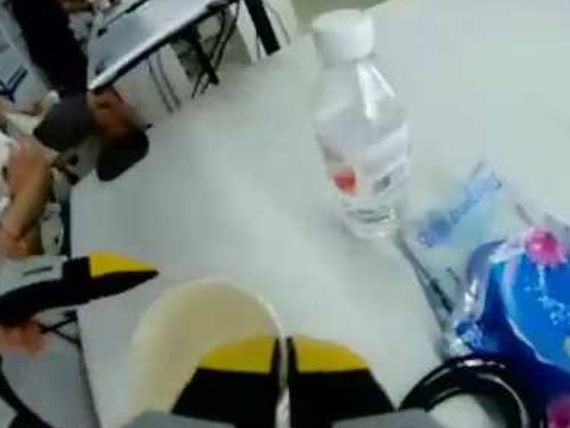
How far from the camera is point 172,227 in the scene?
1.121 ft

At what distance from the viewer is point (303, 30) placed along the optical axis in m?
2.225

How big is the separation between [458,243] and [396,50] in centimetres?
33.3

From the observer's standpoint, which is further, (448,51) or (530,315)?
(448,51)

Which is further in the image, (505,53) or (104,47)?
(104,47)

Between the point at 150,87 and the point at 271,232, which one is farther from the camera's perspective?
the point at 150,87

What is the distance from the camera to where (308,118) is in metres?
0.382

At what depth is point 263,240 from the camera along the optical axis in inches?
11.74

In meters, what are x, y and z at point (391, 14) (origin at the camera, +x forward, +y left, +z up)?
(0.499, -0.203, 0.370)

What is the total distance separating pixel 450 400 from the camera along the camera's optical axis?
0.173 m

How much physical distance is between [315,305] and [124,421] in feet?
0.679

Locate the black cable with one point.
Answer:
(487, 414)

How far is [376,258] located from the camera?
0.254 meters

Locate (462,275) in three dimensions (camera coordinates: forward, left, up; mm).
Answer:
(215, -134, -48)

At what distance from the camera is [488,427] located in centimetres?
15.0

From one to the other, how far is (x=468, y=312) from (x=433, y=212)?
0.287ft

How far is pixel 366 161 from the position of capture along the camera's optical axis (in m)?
0.185

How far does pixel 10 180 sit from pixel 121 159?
45.6cm
